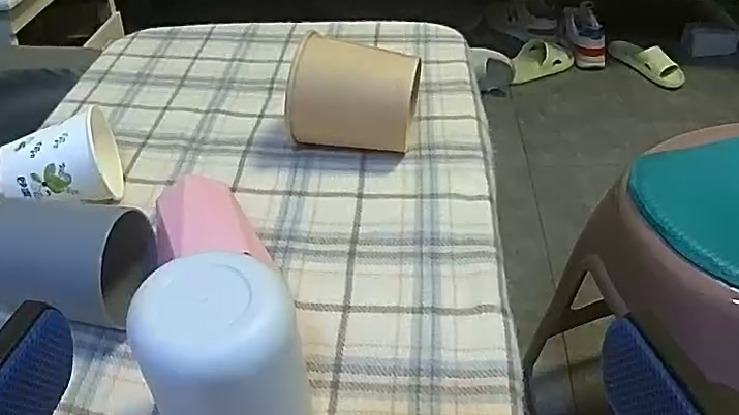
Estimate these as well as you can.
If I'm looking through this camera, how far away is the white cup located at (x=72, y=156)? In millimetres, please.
407 mm

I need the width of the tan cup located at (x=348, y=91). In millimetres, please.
90 mm

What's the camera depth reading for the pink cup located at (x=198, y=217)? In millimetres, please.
344 mm

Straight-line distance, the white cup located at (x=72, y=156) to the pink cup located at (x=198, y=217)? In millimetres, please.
124 mm

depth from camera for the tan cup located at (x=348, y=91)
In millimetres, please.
444 mm

